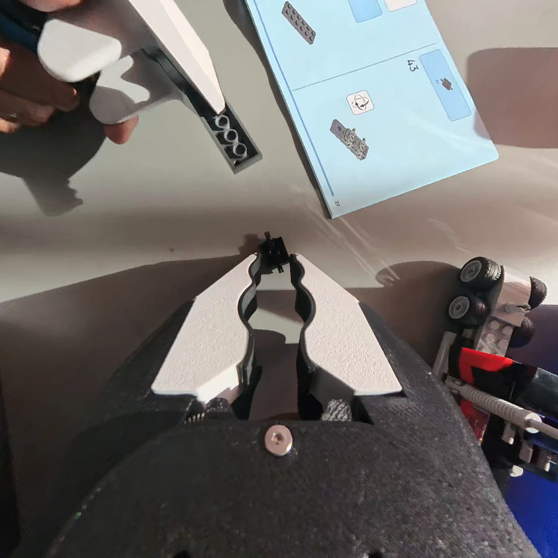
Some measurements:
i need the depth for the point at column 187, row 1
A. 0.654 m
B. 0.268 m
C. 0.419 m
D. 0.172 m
D
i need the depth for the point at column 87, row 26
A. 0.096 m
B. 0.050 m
A
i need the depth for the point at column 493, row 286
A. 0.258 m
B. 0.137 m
B
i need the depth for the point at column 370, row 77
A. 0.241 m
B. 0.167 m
B
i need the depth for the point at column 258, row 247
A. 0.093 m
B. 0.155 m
B
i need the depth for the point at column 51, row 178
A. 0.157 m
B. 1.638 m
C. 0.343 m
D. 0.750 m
A
